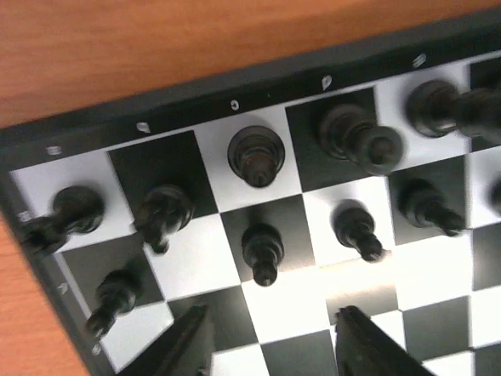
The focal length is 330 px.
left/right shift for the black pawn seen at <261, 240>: left: 5 mm
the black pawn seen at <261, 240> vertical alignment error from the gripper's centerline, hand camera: up: 8 mm
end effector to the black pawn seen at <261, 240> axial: 35 mm
